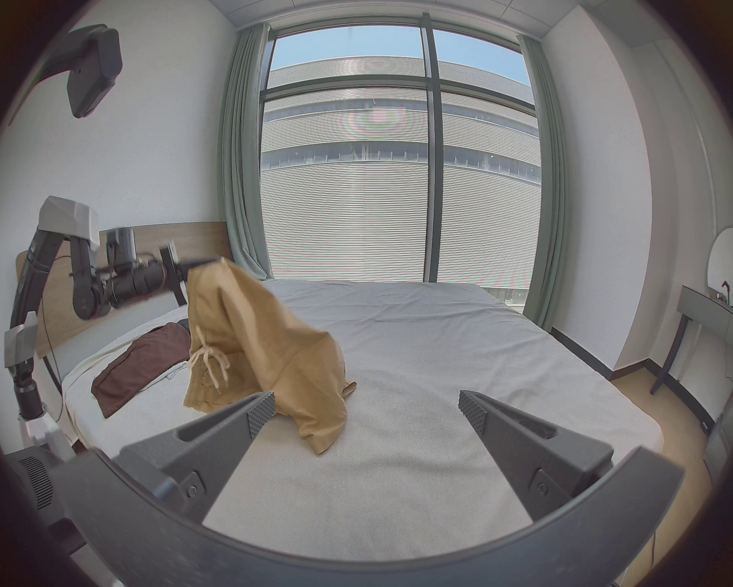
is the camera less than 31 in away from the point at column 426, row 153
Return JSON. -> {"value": false}
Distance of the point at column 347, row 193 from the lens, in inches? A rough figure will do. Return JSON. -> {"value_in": 55}
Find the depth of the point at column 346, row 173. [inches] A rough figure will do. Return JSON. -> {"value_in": 54}
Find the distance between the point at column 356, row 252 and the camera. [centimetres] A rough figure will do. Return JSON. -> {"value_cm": 154}
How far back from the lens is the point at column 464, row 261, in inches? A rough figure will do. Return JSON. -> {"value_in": 56}
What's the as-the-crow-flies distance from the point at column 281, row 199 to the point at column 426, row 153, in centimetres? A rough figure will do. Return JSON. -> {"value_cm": 119}
